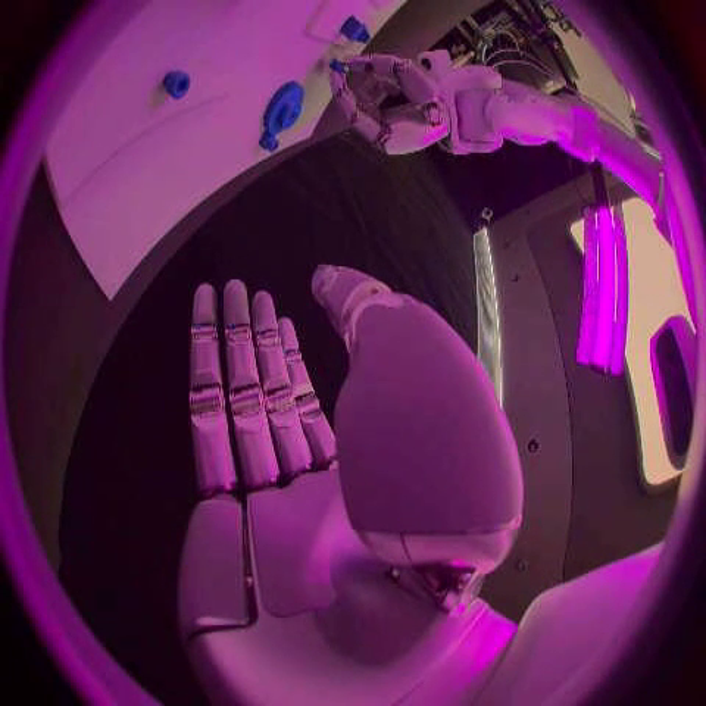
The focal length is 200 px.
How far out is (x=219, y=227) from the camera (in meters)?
0.224

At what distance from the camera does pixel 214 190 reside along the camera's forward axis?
0.177m

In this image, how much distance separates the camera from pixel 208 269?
215 millimetres

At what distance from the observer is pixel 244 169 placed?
0.684 ft

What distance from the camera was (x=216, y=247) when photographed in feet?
0.732

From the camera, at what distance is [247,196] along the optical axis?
0.253 m

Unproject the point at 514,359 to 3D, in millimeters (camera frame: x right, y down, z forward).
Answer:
(1470, 53, 1399)

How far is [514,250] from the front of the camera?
1.683 metres

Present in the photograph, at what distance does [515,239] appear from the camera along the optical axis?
66.43 inches

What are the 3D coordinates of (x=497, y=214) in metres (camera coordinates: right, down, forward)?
(2.014, -1.499, 1.975)

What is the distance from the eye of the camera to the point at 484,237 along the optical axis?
2158 millimetres

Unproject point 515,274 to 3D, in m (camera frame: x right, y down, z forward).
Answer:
(1.772, -0.665, 1.600)
